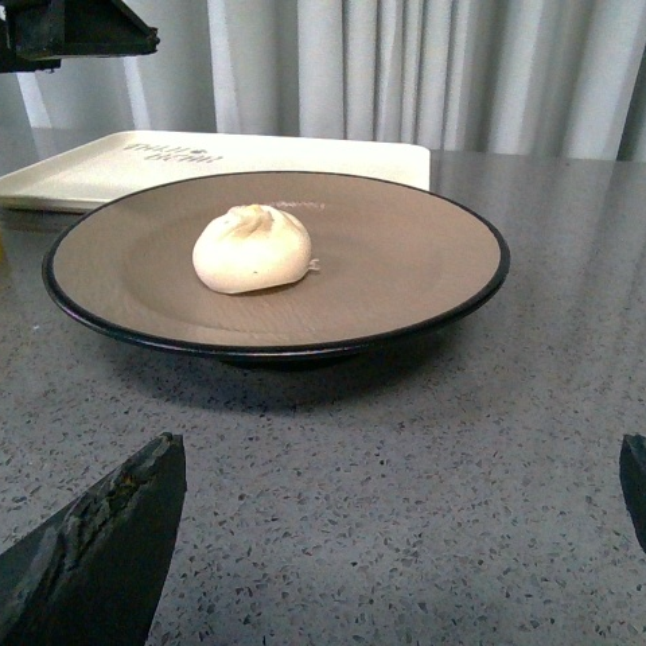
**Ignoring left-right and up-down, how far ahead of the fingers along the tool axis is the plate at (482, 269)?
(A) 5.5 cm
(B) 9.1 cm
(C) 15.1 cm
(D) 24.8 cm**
C

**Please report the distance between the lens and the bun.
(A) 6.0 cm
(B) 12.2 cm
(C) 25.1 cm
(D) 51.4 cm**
C

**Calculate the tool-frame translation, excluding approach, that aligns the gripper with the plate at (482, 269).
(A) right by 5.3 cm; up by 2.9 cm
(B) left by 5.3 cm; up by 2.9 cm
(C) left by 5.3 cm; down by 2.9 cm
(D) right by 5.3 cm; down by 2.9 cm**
D

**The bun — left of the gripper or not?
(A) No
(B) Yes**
B

